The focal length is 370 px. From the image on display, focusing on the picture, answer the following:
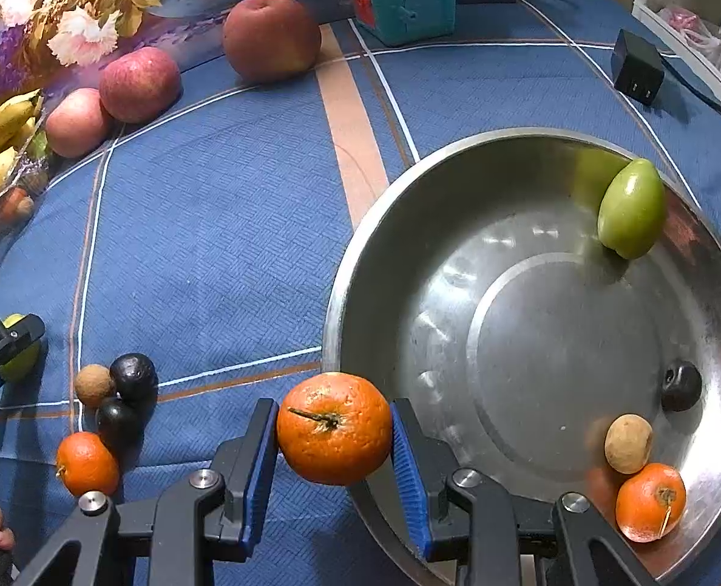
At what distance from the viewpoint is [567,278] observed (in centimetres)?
17.2

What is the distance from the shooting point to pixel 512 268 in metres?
0.178

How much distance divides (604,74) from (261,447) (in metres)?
0.361

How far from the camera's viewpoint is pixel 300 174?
21.4cm

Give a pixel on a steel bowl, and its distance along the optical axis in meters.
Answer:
[453, 237], 0.183 meters

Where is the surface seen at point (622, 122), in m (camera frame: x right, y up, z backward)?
(0.199, 0.129, -0.207)

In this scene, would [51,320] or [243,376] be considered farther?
[51,320]

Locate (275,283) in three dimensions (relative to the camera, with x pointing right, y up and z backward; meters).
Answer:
(-0.043, 0.005, -0.189)

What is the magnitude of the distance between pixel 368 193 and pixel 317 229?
35mm

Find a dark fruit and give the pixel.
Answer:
(680, 385)

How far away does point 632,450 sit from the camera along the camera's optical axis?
11.8cm

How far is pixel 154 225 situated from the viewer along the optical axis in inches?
8.63

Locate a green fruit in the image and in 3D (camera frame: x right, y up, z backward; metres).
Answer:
(631, 209), at (0.134, 0.043, -0.144)

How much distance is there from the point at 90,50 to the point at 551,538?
466 millimetres

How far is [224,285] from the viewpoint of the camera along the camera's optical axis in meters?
0.193

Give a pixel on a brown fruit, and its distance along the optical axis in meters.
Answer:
[94,384], 0.164 meters

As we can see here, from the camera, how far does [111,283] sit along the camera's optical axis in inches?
8.17

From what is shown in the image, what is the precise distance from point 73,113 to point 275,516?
0.363m

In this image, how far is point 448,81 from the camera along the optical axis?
0.233 metres

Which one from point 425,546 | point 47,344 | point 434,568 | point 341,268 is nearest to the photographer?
point 425,546
